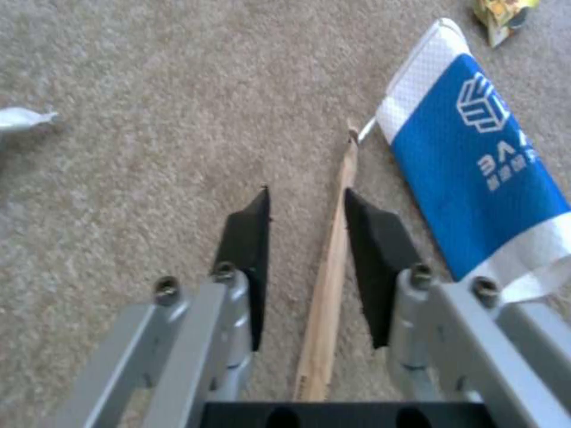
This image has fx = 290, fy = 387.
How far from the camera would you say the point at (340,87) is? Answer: 24.6 cm
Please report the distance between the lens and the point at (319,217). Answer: 19.3 cm
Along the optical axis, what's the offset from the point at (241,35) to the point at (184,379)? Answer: -19.7 cm
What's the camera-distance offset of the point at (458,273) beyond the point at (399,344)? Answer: 9.8 cm
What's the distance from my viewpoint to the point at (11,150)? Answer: 18.3 cm
